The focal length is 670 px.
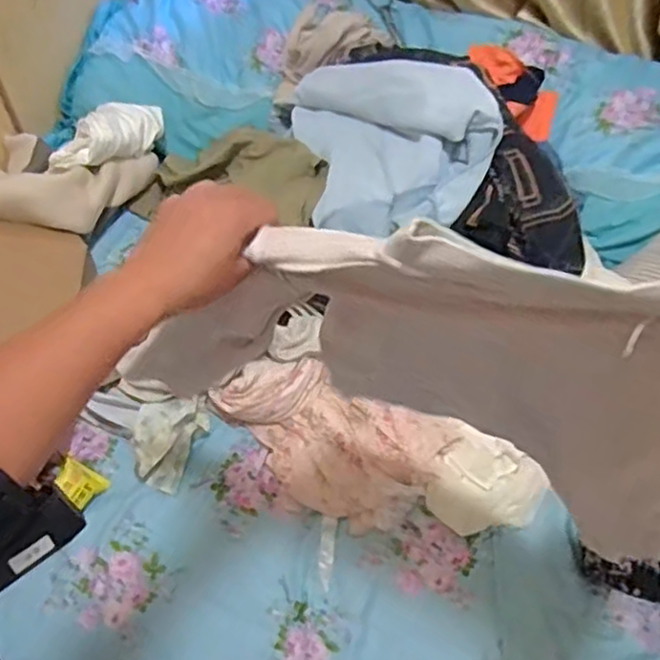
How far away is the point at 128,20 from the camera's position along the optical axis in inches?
49.44

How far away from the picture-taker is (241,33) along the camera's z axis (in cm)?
122.9

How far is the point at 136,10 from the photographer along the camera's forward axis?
1266mm

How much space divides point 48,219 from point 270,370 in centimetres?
46.5

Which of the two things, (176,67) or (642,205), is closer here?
(642,205)

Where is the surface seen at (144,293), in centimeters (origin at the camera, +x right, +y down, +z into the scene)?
(-10.8, -2.1, 37.5)

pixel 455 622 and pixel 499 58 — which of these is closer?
pixel 455 622

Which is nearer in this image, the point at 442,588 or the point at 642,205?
the point at 442,588

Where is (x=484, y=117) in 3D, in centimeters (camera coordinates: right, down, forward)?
(19.8, -27.9, 88.9)

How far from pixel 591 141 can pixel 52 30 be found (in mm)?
924

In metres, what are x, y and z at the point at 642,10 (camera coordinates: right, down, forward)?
(0.517, -0.540, 1.168)

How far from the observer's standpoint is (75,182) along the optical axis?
105.3 cm

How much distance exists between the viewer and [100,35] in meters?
1.24

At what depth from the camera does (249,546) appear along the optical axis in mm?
891

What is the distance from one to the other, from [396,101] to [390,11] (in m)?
0.45

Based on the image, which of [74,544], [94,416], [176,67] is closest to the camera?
[74,544]

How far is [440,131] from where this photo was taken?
34.38 inches

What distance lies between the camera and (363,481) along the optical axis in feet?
3.03

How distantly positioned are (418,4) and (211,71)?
43.1 cm

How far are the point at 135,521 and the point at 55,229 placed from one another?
19.70 inches

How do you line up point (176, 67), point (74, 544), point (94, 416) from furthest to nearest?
point (176, 67) > point (94, 416) > point (74, 544)

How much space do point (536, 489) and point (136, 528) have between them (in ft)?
1.76

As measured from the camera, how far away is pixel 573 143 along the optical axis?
43.23 inches
